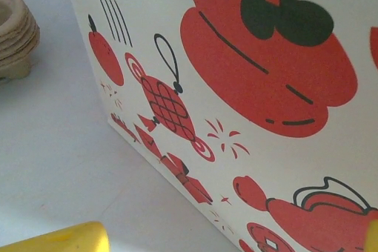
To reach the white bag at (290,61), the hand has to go right.
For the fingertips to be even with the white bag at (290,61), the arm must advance 1.5 centimeters.
